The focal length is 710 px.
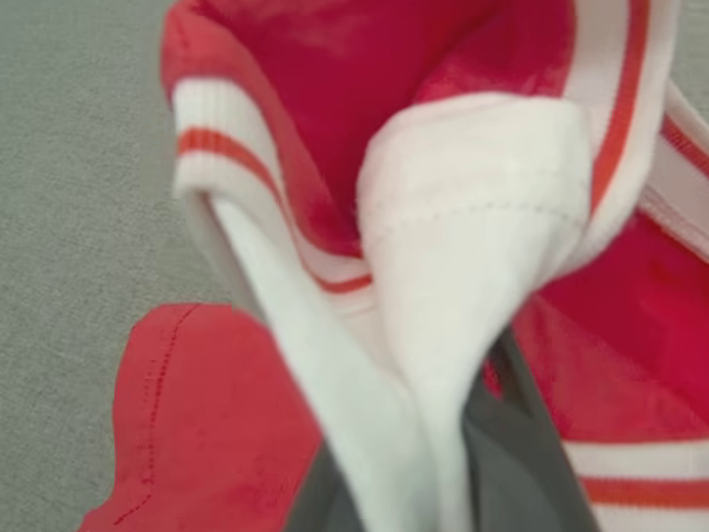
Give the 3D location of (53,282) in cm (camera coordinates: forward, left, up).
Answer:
(33.6, 13.8, -0.8)

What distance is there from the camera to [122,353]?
30.2cm

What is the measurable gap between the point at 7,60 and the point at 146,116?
14.8cm

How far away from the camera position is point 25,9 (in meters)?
0.497

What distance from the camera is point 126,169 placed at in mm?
359

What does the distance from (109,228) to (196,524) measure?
0.159 meters

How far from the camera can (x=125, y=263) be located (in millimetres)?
327

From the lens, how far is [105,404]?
0.293 metres

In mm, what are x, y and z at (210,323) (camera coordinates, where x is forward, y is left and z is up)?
(276, 54, -22)

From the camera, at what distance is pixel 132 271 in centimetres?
32.2

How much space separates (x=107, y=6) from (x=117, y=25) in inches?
1.13

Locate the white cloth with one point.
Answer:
[472, 180]

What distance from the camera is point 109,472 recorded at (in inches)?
10.91

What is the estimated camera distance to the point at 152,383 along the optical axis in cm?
27.4
